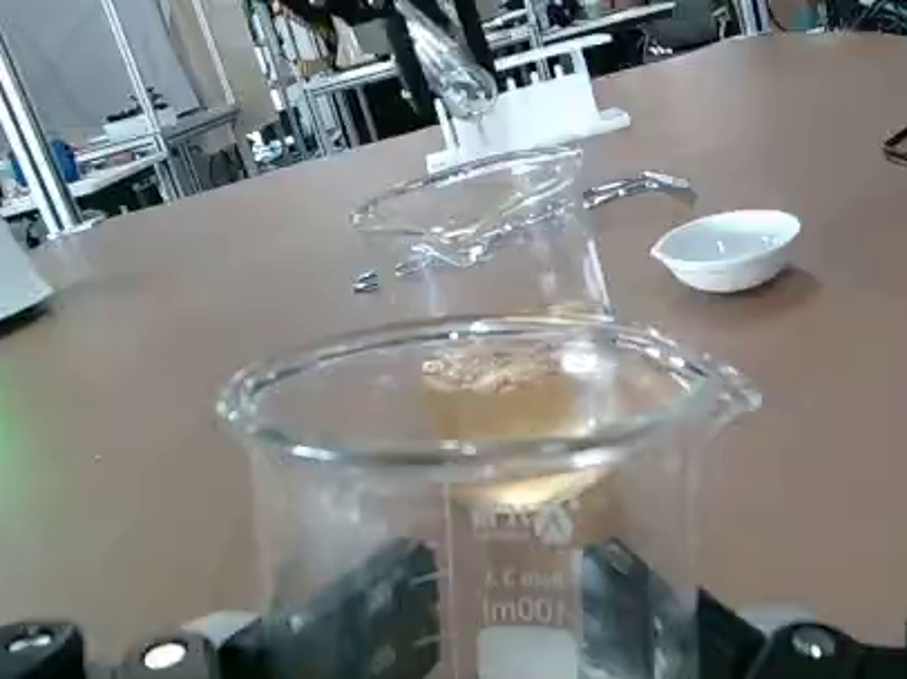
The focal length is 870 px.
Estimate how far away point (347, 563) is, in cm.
9.8
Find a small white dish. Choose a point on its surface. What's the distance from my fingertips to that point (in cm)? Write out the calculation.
Where the fingertips would meet: at (520, 539), depth ≈ 15.6 cm
Small white dish: at (727, 253), depth ≈ 40.6 cm
Forward = object depth - fingertip depth = 40.6 - 15.6 = 25.0 cm
Right of the fingertips ≈ 8.3 cm
Down from the fingertips ≈ -4.6 cm
Total distance = √(forward² + right² + down²) = √(25.0² + 8.3² + (-4.6)²) = 26.7 cm
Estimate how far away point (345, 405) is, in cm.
12.6
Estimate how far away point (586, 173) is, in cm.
74.3
